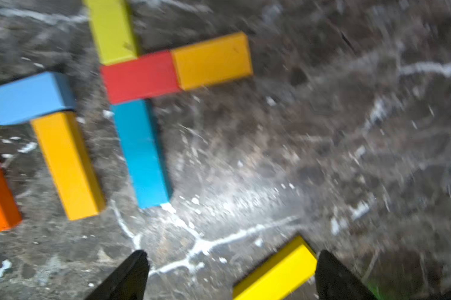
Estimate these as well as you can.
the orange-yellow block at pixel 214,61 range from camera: 16.4 centimeters
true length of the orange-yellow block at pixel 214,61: 6.2 centimeters
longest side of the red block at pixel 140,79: 6.0 centimeters
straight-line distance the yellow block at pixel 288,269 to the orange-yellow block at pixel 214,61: 19.1 centimeters
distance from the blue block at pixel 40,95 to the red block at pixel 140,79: 8.6 centimeters
